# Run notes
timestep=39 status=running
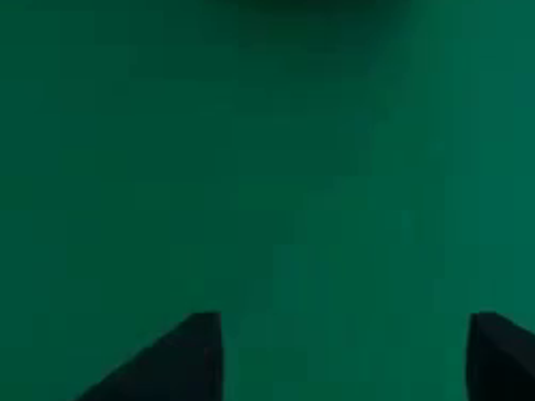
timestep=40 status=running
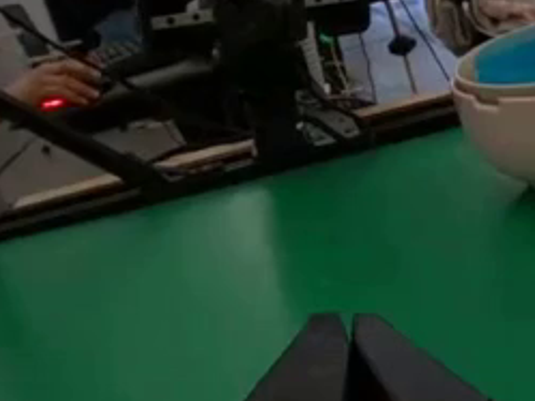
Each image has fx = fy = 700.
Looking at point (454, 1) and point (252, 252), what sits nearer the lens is point (252, 252).
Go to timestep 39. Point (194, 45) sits 11.5 inches from the camera.
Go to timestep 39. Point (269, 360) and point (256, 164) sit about 3.1 inches from each other.
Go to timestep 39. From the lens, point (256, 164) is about 11.2 inches away.
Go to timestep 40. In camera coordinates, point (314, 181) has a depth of 27.5 inches.
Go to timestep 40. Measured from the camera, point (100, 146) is 29.3 inches away.
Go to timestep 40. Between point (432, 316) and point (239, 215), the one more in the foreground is point (432, 316).
